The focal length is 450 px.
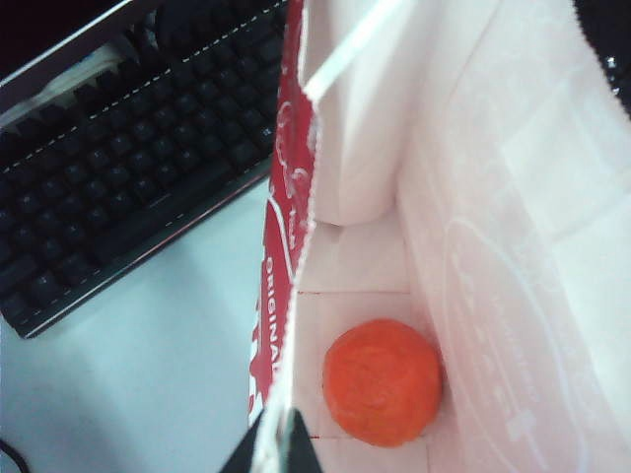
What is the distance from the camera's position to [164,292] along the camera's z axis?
1.143 feet

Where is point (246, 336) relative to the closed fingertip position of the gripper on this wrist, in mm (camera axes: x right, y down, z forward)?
(-49, 37, 244)

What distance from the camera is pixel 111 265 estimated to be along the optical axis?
0.34 meters

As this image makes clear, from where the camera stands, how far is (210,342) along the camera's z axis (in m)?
0.34

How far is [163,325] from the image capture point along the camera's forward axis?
34.1 cm

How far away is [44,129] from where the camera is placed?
0.35 m

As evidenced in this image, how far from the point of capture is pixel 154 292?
13.71 inches

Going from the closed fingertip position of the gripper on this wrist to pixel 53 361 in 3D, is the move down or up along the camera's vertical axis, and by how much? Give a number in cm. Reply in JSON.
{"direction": "down", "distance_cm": 5.3}

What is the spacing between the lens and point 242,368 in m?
0.33

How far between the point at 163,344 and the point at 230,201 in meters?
0.12

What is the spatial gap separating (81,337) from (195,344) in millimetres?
85

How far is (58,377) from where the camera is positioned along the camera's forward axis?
1.074ft

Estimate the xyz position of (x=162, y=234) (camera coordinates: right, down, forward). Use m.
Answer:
(-0.125, -0.003, 0.346)

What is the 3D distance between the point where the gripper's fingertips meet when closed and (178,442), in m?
0.26

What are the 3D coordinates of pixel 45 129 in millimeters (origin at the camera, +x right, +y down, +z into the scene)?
(-216, -84, 349)

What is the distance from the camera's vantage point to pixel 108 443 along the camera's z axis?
12.38 inches

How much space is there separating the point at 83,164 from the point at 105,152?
0.02 m

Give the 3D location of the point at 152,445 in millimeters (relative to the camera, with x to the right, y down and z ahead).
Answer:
(-120, 146, 315)

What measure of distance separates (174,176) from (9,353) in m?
0.18

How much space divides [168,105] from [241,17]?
0.333ft
